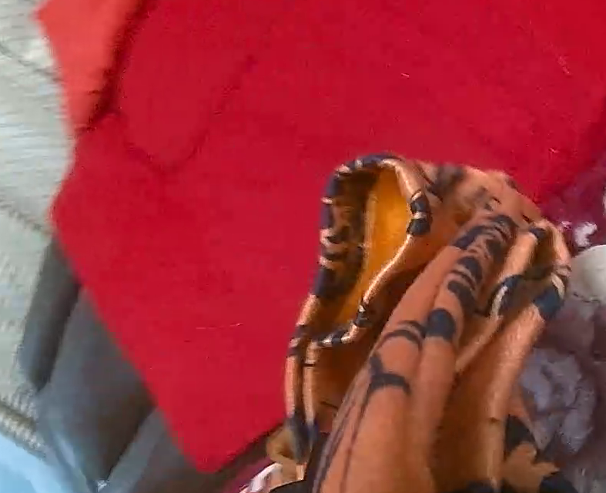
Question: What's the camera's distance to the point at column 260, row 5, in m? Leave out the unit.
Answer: 0.495

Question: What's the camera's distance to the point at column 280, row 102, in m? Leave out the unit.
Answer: 0.502

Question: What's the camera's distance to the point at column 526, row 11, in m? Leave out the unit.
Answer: 0.353

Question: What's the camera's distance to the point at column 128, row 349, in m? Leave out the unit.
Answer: 0.686

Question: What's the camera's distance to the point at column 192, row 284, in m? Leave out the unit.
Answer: 0.608

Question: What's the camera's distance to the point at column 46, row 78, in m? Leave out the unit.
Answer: 0.852

